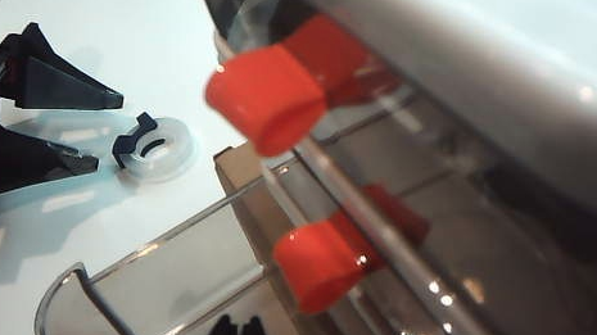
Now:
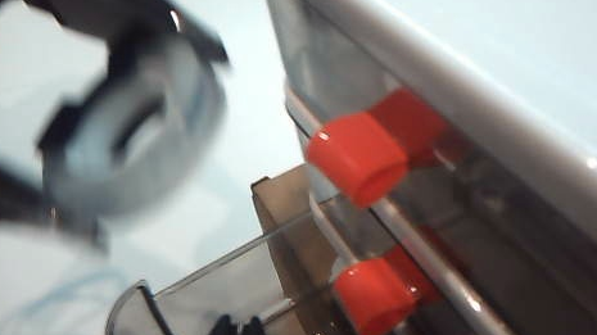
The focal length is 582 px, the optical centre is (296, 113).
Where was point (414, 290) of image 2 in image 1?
[364, 258]
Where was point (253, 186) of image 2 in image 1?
[216, 158]
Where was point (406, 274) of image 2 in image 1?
[352, 238]
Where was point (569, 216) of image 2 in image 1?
[487, 132]
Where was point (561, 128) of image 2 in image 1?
[470, 9]
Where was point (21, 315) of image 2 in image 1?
out of view
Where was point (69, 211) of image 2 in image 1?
moved
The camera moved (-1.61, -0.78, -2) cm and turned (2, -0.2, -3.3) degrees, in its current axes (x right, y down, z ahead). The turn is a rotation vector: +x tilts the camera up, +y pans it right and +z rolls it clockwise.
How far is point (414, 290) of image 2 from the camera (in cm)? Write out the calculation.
Match in image 1: (364, 258)
Lens distortion: small
Without the rotation = (364, 258) rotated by (-2, 0.2, 3.3) degrees = (358, 284)
Parallax in x = 358 − 414 = -56 px
Pixels from centre = 358 − 296 = 62 px
Depth = (focal length × move right − pixels from centre × move ahead) / parallax = (582 × (-1.61) − 62 × (-2)) / (-56) = (-937.02 − (-124)) / (-56) = -813.02 / (-56) = 14.5 cm
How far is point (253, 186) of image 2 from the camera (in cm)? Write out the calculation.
Match in image 1: (216, 158)
Lens distortion: small
Without the rotation = (216, 158) rotated by (-2, 0.2, 3.3) degrees = (215, 174)
Parallax in x = 215 − 253 = -38 px
Pixels from centre = 215 − 296 = -81 px
Depth = (focal length × move right − pixels from centre × move ahead) / parallax = (582 × (-1.61) − (-81) × (-2)) / (-38) = (-937.02 − 162) / (-38) = -1099.02 / (-38) = 28.9 cm
